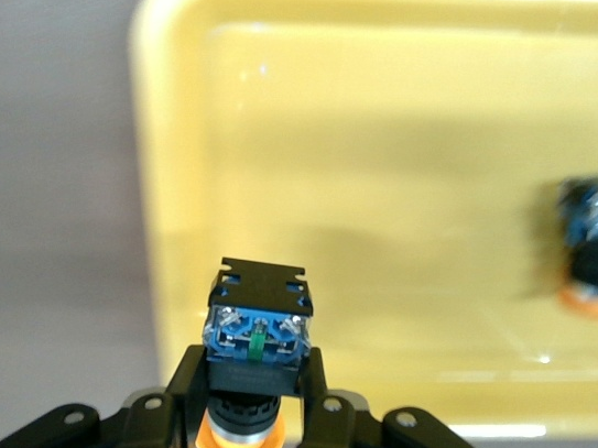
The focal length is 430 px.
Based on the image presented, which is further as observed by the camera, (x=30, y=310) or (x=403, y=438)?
(x=30, y=310)

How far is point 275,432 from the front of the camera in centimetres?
17.3

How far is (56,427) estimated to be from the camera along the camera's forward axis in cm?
10.3

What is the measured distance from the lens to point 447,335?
0.903 feet

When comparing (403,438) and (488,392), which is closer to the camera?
(403,438)

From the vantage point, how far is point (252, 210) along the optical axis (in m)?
0.23

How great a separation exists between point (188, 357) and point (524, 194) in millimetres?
202

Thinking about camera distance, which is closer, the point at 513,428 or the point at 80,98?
the point at 80,98

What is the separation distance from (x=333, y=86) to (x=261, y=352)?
0.14 meters

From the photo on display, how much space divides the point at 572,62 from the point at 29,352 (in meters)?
0.35

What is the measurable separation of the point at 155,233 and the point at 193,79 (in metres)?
0.08

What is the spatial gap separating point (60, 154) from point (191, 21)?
0.10m

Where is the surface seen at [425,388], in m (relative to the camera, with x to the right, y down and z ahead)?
(0.084, 0.109, 0.287)

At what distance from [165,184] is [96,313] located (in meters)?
0.11

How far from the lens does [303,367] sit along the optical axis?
5.59 inches

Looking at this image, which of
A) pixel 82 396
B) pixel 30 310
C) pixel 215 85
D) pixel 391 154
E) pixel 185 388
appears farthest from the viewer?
pixel 82 396

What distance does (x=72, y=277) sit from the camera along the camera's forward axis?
9.61 inches

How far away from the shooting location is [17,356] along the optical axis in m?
0.26

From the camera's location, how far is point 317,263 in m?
0.25

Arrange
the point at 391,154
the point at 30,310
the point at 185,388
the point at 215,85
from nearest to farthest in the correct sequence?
the point at 185,388 < the point at 215,85 < the point at 391,154 < the point at 30,310

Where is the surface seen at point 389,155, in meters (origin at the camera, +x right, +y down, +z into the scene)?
(0.048, -0.036, 0.228)

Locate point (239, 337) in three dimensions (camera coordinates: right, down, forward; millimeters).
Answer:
(-20, 38, 143)

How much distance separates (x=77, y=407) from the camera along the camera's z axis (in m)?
0.11
